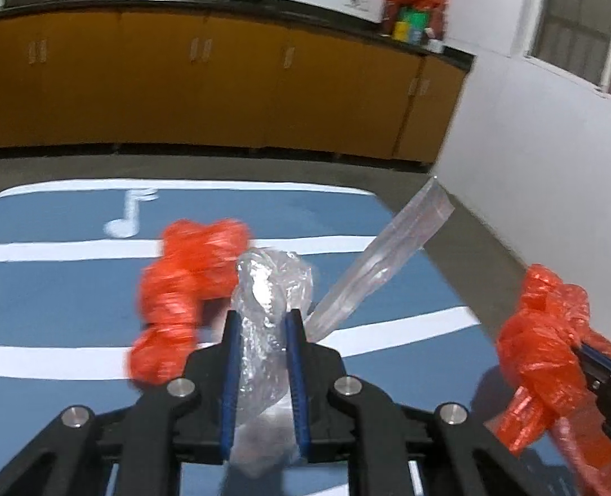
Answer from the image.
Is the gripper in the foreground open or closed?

Partly open

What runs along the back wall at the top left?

It is a row of brown cabinets with a dark countertop.

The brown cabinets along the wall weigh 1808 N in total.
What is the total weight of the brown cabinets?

1808 N

Tell me the depth offset from the blue striped table at (40, 309) to the surface at (531, 70). Measure in meters. Format: JSON

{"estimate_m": 1.131}

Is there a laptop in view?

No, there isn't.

